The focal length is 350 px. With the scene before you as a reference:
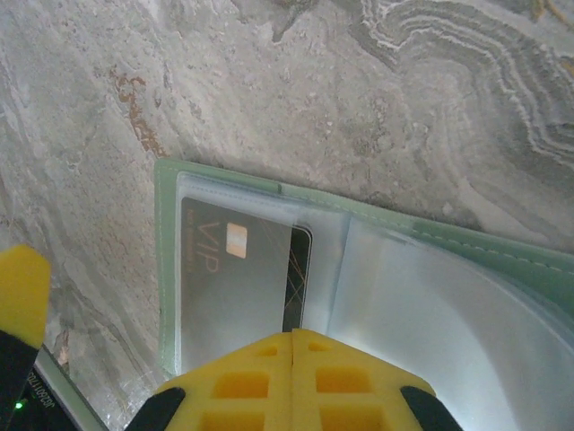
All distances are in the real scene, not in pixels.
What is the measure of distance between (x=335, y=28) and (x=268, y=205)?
57mm

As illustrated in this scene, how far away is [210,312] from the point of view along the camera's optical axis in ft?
0.476

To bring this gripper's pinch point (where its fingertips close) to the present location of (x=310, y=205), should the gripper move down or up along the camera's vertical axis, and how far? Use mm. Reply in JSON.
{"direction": "up", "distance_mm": 39}

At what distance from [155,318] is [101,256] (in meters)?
0.052

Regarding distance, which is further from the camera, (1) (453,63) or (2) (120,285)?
(2) (120,285)

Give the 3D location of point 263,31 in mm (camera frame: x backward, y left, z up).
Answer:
(-112, 8, 59)

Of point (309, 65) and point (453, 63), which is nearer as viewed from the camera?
point (453, 63)

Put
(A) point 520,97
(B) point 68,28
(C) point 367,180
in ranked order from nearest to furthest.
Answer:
(A) point 520,97
(C) point 367,180
(B) point 68,28

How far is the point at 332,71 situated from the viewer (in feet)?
0.333

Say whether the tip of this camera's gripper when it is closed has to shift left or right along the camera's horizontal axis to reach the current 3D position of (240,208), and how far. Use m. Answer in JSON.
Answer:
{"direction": "left", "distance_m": 0.018}

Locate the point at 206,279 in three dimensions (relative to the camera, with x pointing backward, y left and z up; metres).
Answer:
(-0.143, 0.033, -0.026)

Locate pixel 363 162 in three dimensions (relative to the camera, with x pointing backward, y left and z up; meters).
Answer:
(-0.101, -0.022, 0.015)

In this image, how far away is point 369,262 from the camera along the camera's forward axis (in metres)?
0.103

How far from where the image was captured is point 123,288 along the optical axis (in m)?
0.188

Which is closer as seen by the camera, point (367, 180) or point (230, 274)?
point (367, 180)

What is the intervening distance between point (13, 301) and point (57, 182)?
110 mm

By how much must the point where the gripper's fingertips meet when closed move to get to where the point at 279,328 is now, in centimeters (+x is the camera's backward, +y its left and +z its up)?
(-3.1, 0.4, -0.4)

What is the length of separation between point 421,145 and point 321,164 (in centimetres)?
3.0

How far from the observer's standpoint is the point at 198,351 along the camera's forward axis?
156 mm

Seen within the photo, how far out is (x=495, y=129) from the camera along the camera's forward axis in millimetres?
81

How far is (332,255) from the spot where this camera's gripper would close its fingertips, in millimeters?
31

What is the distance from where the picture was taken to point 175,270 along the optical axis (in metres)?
0.157

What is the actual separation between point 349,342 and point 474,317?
0.129ft

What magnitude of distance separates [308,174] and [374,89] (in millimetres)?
32

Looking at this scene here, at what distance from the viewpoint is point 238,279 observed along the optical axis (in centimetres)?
13.1

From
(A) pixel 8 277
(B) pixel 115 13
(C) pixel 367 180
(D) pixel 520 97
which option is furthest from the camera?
(B) pixel 115 13

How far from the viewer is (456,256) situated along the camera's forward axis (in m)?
0.090
